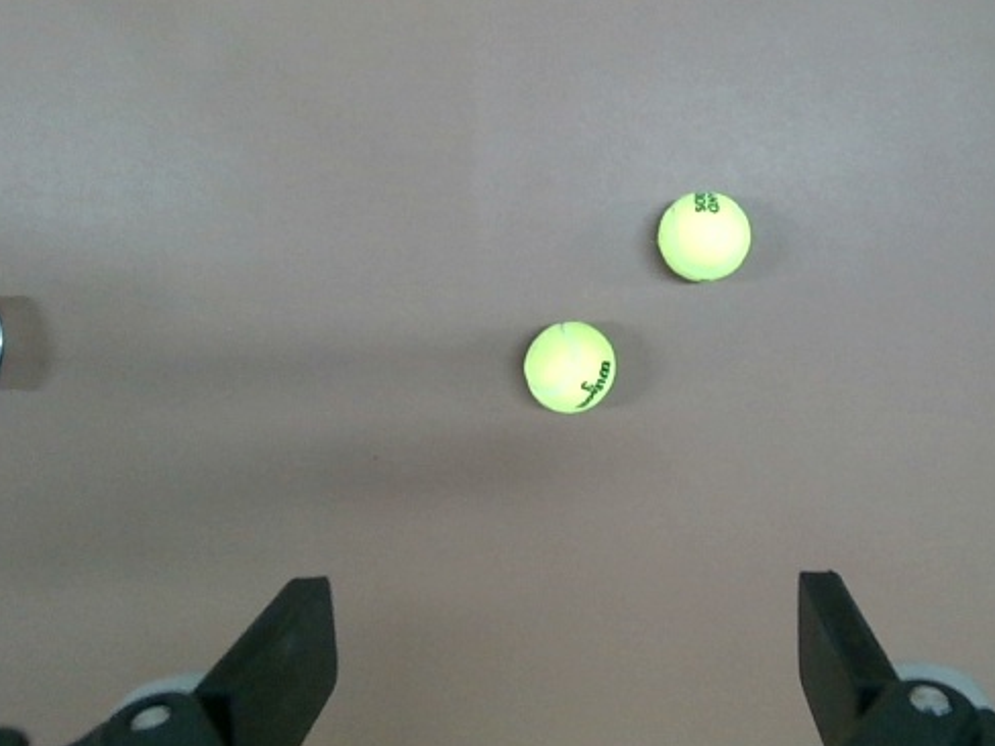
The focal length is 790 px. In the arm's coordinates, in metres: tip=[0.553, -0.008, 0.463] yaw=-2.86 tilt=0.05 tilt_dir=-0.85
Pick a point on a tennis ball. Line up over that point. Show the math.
Tennis ball: at (569, 357)
Spot straight below the gripper: (611, 332)
Error right in the image ≈ -0.028 m
Error up in the image ≈ -0.012 m
Image right, in the arm's axes = (cos(yaw), sin(yaw)) = (cos(-2.86), sin(-2.86)) = (-0.961, -0.278)
Image up, in the arm's axes = (-sin(yaw), cos(yaw)) = (0.278, -0.961)
Move = error right × image right + error up × image up = -0.028 × (-0.961, -0.278) + (-0.012) × (0.278, -0.961) = (0.024, 0.019) m
Goal = tip + move = (0.553, -0.008) + (0.024, 0.019) = (0.577, 0.011) m
Length of the move = √(0.024² + 0.019²) = 0.031 m
Already lined up (within 0.02 m)? 0.031 ≥ 0.02, so no
